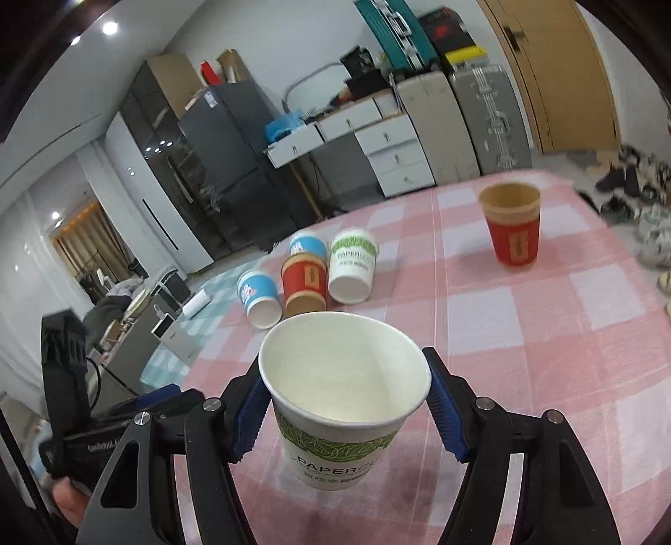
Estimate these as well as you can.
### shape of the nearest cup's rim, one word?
Round

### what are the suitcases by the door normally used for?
Carrying belongings when travelling

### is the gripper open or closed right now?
Open, fingers apart

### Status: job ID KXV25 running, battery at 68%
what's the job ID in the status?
The job ID is KXV25.

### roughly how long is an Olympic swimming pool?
50 metres

### What's the distance from my viewpoint to the pink checked tablecloth at pixel 524,336?
19.6 cm

